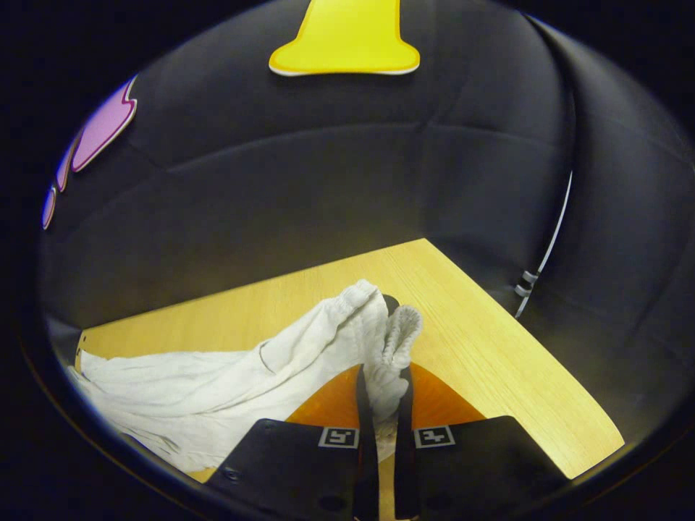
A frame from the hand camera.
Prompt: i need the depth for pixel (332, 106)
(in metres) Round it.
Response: 0.20 m

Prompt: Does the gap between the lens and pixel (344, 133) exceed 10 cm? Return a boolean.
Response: True

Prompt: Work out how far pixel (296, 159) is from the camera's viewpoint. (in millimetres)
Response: 245 mm

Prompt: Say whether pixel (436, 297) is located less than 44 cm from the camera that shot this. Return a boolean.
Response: True

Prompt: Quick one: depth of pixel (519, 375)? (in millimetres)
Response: 150 mm

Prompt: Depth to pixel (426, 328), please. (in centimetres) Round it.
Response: 24 cm

